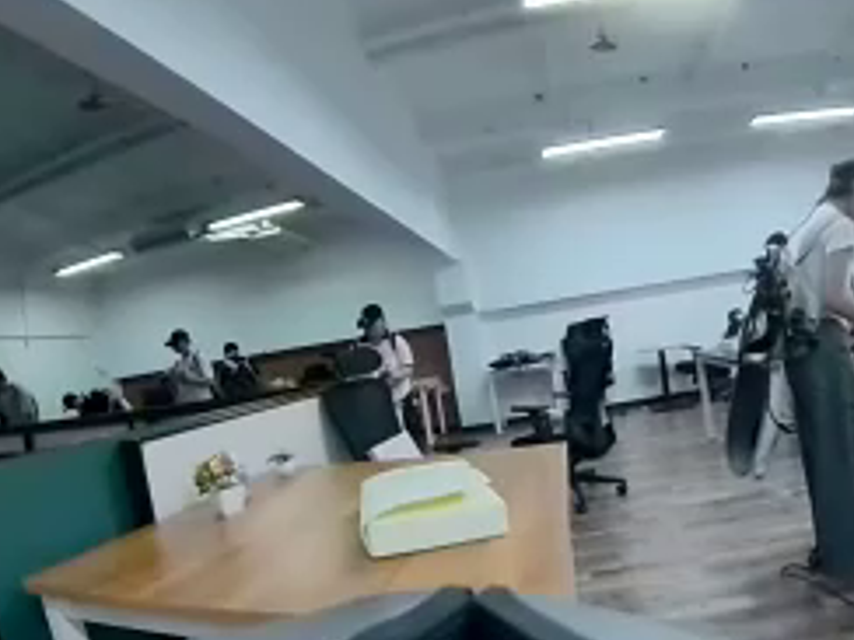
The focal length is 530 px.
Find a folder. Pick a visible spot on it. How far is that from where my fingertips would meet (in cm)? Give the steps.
Where the fingertips would meet: at (453, 579), depth ≈ 10.7 cm
Folder: at (428, 512), depth ≈ 84.9 cm
Forward = object depth - fingertip depth = 84.9 - 10.7 = 74.2 cm
Right of the fingertips ≈ -8.8 cm
Down from the fingertips ≈ 24.9 cm
Total distance = √(forward² + right² + down²) = √(74.2² + (-8.8)² + 24.9²) = 78.8 cm
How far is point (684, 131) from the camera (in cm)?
522.6
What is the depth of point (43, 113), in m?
3.290
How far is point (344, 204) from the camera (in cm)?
330.6
